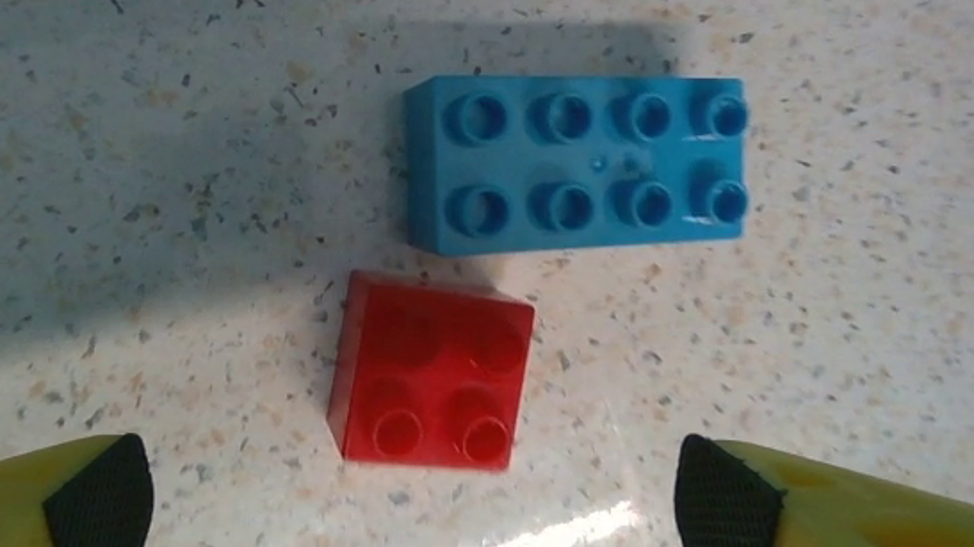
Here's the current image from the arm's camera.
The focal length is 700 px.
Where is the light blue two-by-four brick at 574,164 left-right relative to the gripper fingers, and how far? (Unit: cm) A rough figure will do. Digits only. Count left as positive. -3
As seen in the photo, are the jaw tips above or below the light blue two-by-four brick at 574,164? below
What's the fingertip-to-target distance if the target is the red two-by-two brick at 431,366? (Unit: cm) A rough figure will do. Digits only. 3
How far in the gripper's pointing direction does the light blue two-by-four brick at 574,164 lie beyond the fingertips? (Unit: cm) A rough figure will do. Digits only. 5
